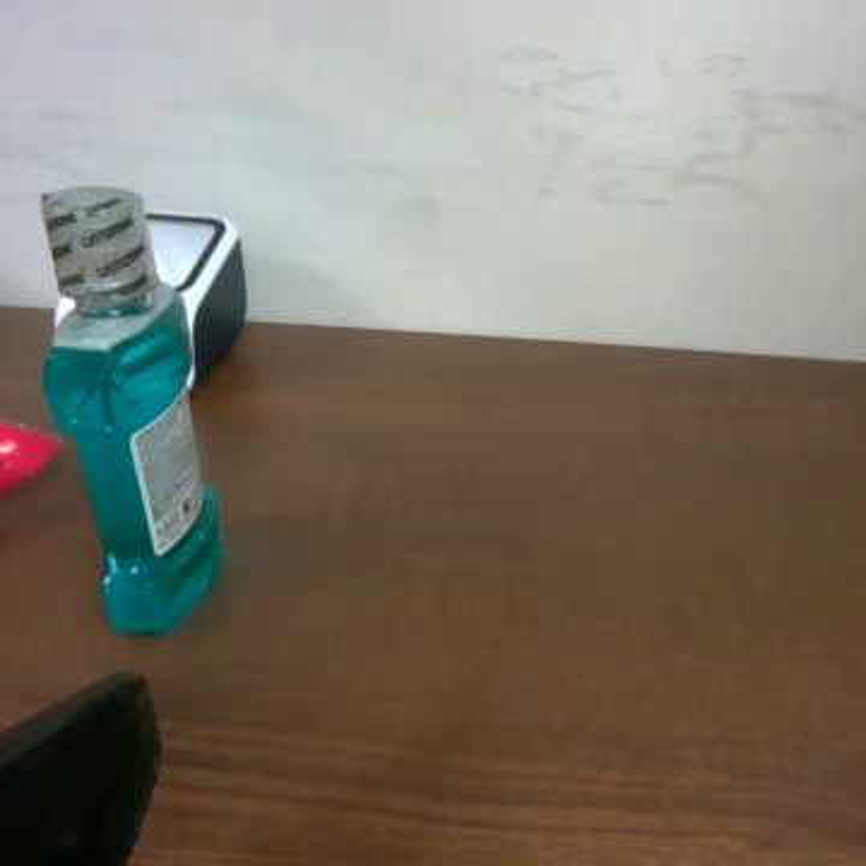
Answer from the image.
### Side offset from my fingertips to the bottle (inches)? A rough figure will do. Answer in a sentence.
Laterally, the bottle lies away from the gripper tips by 6 in left.

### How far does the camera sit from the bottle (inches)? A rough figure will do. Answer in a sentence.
Relative to the camera, the bottle sits at a depth of 11 in.

